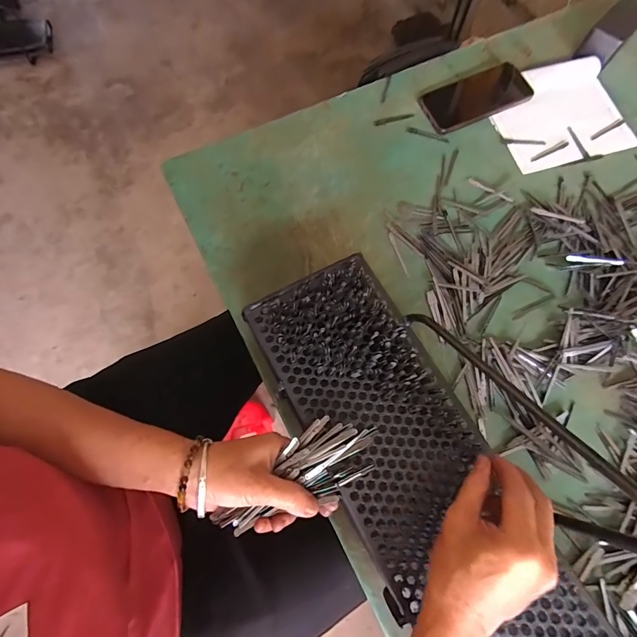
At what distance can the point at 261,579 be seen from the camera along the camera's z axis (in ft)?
1.274

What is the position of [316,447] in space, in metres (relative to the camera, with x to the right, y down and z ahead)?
(-0.002, 0.113, 0.313)

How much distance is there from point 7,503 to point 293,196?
17.02 inches

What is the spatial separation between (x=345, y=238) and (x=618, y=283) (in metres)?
0.353

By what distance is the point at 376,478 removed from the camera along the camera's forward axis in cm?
32.2

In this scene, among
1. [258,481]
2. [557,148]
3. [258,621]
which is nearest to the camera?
[258,481]

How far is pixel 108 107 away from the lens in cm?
133.7

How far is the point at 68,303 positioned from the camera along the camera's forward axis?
1.105m

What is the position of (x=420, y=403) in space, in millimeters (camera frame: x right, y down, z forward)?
(98, 82, 344)

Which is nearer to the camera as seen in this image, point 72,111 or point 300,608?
point 300,608

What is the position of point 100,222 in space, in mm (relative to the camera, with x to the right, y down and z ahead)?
(-728, -322, 1196)

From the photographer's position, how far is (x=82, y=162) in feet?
4.152

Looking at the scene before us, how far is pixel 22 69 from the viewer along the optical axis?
4.770 feet

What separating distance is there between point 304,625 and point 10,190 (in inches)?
62.01

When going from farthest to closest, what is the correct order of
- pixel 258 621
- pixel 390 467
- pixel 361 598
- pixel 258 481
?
pixel 361 598 → pixel 258 621 → pixel 390 467 → pixel 258 481

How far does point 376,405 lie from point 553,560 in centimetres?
16.5

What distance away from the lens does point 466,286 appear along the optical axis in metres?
0.451

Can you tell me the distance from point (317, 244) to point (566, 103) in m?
0.454

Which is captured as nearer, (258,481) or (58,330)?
(258,481)

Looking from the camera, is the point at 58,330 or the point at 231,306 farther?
the point at 58,330

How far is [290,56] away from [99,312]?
3.901 feet

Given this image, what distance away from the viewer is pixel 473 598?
0.238 meters

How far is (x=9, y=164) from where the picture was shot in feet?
4.193
